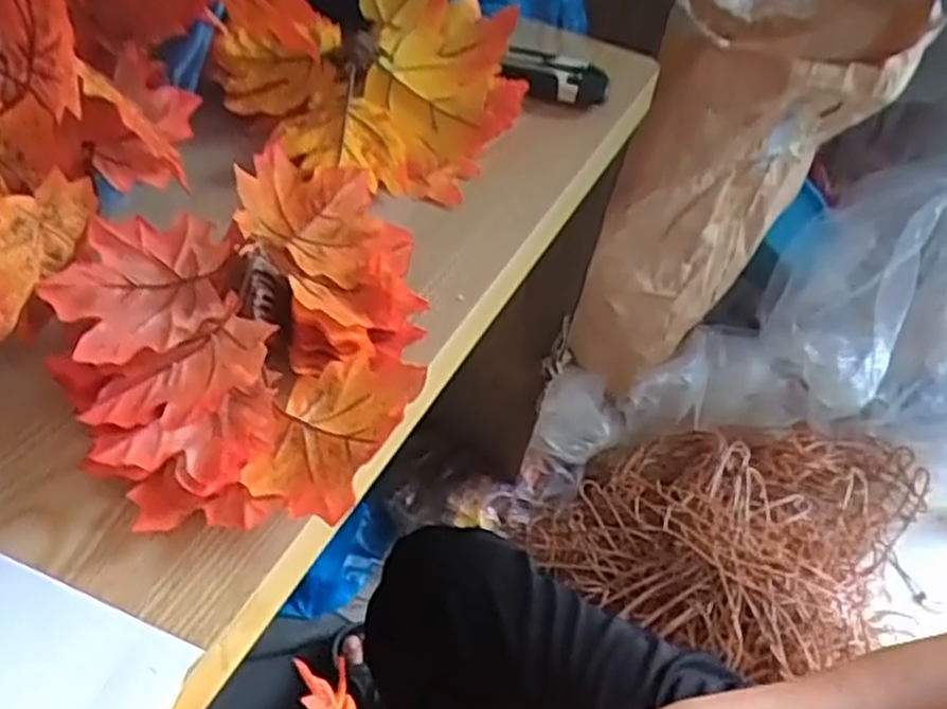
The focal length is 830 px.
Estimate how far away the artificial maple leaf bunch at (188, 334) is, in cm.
39.9
